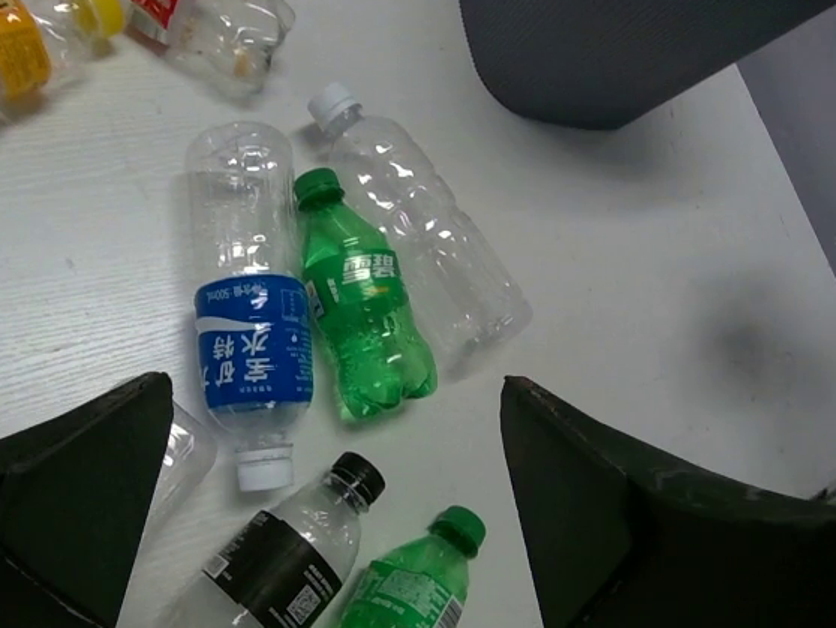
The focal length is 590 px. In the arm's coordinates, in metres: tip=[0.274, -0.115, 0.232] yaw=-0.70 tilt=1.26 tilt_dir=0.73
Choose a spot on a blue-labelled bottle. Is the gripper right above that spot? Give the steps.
Blue-labelled bottle: at (250, 302)
Spot straight below the gripper: (195, 465)
Offset right in the picture ≈ 0.013 m
Offset up in the picture ≈ 0.082 m
Picture right, in the arm's axes = (cos(yaw), sin(yaw)) = (cos(-0.70), sin(-0.70)) = (0.765, -0.644)
Picture up, in the arm's axes = (-sin(yaw), cos(yaw)) = (0.644, 0.765)
Move = offset right × picture right + offset up × picture up = 0.013 × (0.765, -0.644) + 0.082 × (0.644, 0.765) = (0.063, 0.054) m
Goal = tip + move = (0.274, -0.115) + (0.063, 0.054) = (0.337, -0.061) m
Distance to move = √(0.063² + 0.054²) = 0.083 m
Lined up (within 0.02 m)? 0.083 ≥ 0.02, so no
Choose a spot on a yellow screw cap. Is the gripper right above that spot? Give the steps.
Yellow screw cap: at (101, 17)
Spot straight below the gripper: (195, 465)
Offset right in the picture ≈ -0.087 m
Offset up in the picture ≈ 0.260 m
Picture right, in the arm's axes = (cos(yaw), sin(yaw)) = (cos(-0.70), sin(-0.70)) = (0.765, -0.644)
Picture up, in the arm's axes = (-sin(yaw), cos(yaw)) = (0.644, 0.765)
Move = offset right × picture right + offset up × picture up = -0.087 × (0.765, -0.644) + 0.260 × (0.644, 0.765) = (0.101, 0.255) m
Goal = tip + move = (0.274, -0.115) + (0.101, 0.255) = (0.375, 0.140) m
Distance to move = √(0.101² + 0.255²) = 0.274 m
Lined up (within 0.02 m)? 0.274 ≥ 0.02, so no
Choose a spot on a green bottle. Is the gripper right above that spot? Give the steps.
Green bottle: at (384, 360)
Spot straight below the gripper: (195, 465)
Offset right in the picture ≈ 0.100 m
Offset up in the picture ≈ 0.065 m
Picture right, in the arm's axes = (cos(yaw), sin(yaw)) = (cos(-0.70), sin(-0.70)) = (0.765, -0.644)
Picture up, in the arm's axes = (-sin(yaw), cos(yaw)) = (0.644, 0.765)
Move = offset right × picture right + offset up × picture up = 0.100 × (0.765, -0.644) + 0.065 × (0.644, 0.765) = (0.118, -0.015) m
Goal = tip + move = (0.274, -0.115) + (0.118, -0.015) = (0.392, -0.130) m
Distance to move = √(0.118² + (-0.015)²) = 0.119 m
Lined up (within 0.02 m)? 0.119 ≥ 0.02, so no
